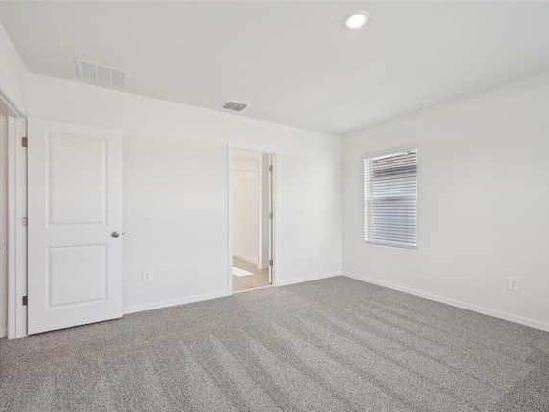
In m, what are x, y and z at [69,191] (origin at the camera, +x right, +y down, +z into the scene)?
(-2.00, -0.14, 2.80)

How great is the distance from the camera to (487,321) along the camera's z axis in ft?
9.66

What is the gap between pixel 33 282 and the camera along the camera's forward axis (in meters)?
2.67

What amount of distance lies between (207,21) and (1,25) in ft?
4.80

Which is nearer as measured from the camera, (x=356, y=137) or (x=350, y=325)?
(x=350, y=325)

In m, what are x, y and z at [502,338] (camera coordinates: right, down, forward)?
(2.06, 1.19, 2.57)

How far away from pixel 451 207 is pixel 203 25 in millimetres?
3298

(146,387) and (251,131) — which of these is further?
(251,131)

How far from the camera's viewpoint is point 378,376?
1.99 metres

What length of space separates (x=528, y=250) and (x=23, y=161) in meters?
4.94

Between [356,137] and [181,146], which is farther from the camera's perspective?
[356,137]

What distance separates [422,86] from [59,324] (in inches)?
172

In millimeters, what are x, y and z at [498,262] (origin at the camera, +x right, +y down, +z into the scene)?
(2416, 610, 3069)

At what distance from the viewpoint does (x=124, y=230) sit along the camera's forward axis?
3.18 meters

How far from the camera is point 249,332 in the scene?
8.94ft

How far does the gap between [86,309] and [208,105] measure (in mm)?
2615

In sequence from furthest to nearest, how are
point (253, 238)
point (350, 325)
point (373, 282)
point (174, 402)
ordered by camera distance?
point (253, 238)
point (373, 282)
point (350, 325)
point (174, 402)

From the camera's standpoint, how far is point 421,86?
302cm

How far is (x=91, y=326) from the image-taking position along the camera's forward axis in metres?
2.86

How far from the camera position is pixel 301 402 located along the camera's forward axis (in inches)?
67.8

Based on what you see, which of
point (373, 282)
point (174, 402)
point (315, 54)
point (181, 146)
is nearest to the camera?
point (174, 402)

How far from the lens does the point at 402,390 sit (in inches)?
72.5

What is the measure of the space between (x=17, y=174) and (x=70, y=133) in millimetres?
573
